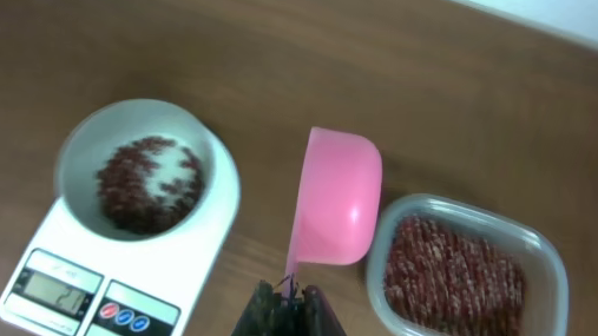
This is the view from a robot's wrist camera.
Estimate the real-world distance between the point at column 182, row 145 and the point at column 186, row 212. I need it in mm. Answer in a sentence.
From the point at column 182, row 145 to the point at column 186, row 212 it is 64mm.
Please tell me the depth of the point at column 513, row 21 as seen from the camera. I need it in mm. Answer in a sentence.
The camera depth at the point at column 513, row 21 is 506mm.
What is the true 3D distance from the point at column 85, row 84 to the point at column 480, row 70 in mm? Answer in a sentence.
The estimated distance from the point at column 480, row 70 to the point at column 85, row 84 is 463mm.
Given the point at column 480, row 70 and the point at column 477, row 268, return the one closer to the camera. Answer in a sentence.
The point at column 480, row 70 and the point at column 477, row 268 differ in depth, and the closer of them is the point at column 477, row 268.
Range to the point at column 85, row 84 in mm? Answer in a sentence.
The camera depth at the point at column 85, row 84 is 412mm.
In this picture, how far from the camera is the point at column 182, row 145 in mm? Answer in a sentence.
From where the picture was taken, the point at column 182, row 145 is about 352mm away.
